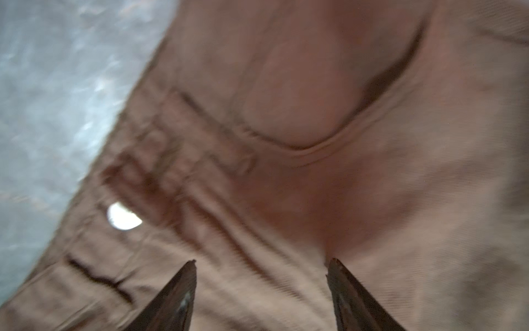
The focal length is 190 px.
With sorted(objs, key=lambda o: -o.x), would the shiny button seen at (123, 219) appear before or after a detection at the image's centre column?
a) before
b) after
b
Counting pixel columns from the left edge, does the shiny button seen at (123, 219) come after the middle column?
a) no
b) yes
a
